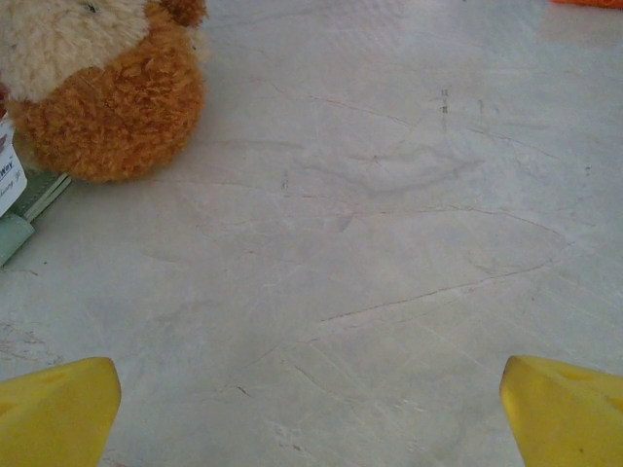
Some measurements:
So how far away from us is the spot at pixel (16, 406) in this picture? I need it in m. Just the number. 0.069
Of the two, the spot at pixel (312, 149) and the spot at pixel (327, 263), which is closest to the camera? spot at pixel (327, 263)
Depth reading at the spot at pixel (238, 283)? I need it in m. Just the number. 0.168
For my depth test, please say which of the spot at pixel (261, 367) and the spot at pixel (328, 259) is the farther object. spot at pixel (328, 259)
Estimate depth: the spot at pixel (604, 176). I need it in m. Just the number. 0.195
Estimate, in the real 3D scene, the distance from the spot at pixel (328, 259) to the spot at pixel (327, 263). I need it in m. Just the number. 0.002
